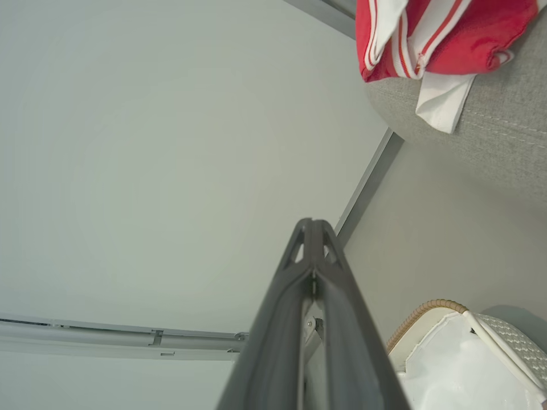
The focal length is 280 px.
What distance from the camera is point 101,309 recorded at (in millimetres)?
845

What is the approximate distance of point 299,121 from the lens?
0.652 metres

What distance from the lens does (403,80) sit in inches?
10.42

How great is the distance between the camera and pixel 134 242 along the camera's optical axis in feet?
2.459

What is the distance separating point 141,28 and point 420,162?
25.87 inches

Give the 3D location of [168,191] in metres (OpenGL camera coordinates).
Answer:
(-0.248, 0.031, -0.694)

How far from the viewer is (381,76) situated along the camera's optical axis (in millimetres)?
214

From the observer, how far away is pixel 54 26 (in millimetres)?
510

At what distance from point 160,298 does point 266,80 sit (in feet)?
2.213

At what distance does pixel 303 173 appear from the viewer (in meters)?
0.718

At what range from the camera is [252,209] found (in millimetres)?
750

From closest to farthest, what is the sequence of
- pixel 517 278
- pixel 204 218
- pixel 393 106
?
pixel 393 106 < pixel 517 278 < pixel 204 218

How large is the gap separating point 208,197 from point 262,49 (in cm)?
36.0

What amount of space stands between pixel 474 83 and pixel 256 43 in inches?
19.12

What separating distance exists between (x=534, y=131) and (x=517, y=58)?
4.5 centimetres

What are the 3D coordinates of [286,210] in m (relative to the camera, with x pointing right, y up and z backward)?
(0.038, -0.017, -0.768)

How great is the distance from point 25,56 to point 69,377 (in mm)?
707

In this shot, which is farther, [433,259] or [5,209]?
[5,209]

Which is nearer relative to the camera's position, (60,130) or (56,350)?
(60,130)

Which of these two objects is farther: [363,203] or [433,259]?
[363,203]

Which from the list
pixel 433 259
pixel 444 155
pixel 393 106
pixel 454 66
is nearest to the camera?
pixel 454 66

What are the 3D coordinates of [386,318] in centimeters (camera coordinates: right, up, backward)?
(27.0, -27.1, -64.4)

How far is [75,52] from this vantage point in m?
0.534
